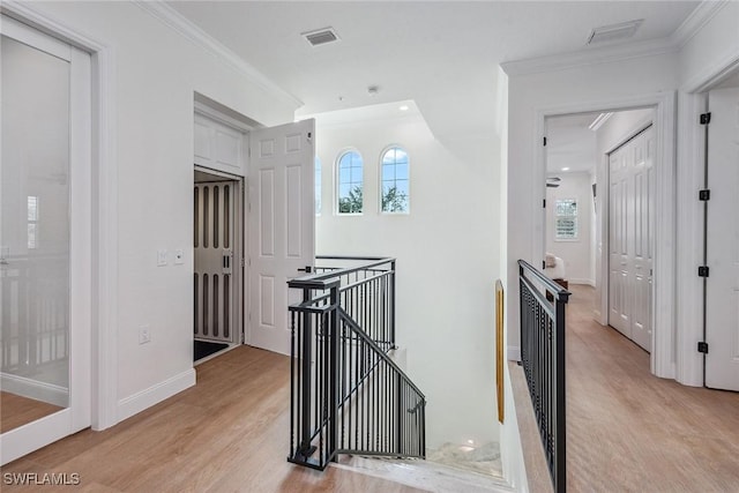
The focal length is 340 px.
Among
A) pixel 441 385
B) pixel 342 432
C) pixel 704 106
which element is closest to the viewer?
pixel 342 432

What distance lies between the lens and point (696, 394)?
8.27 feet

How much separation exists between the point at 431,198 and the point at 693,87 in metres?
3.36

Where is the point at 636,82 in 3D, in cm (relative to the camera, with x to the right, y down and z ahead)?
(224, -137, 288)

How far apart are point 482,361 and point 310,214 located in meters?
3.64

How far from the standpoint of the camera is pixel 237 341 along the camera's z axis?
3855mm

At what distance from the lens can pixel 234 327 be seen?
12.7 ft

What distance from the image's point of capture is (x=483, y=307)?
5.34 meters

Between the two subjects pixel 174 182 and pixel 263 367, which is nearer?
pixel 174 182

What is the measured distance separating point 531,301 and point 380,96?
285 centimetres

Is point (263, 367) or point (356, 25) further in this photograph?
point (263, 367)

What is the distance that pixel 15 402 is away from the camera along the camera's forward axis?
1.88m

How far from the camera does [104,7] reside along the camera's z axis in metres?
2.17

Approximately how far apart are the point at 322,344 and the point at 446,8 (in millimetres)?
2448

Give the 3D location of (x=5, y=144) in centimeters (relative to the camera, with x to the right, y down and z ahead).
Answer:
(-198, -55, 187)

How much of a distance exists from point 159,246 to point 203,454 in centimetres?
146

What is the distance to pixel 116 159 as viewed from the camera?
223cm

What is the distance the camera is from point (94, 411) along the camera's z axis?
7.07 feet

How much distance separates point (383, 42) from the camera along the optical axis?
288 cm

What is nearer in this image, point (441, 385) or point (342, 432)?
point (342, 432)

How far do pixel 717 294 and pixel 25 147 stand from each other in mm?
4723

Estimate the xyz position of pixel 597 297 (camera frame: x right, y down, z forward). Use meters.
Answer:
(3.27, 0.73, 4.93)

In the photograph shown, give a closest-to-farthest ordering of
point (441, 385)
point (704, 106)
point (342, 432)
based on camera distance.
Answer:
point (342, 432) → point (704, 106) → point (441, 385)
